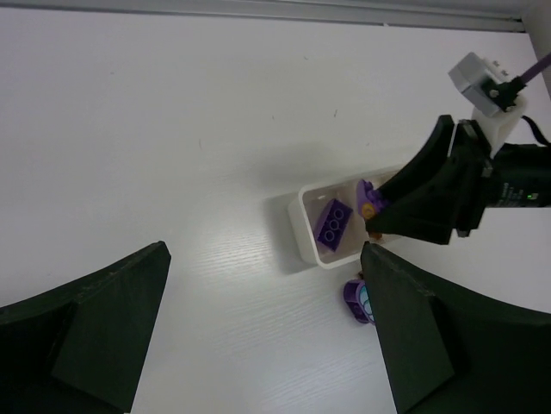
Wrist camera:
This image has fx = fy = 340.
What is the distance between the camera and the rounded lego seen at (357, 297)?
I'd say 422 mm.
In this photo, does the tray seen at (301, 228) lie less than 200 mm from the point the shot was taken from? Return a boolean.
False
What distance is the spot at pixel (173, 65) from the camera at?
Depth: 418 mm.
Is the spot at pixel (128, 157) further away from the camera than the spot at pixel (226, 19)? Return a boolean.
False
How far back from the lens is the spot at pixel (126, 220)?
It's roughly 368 mm from the lens.
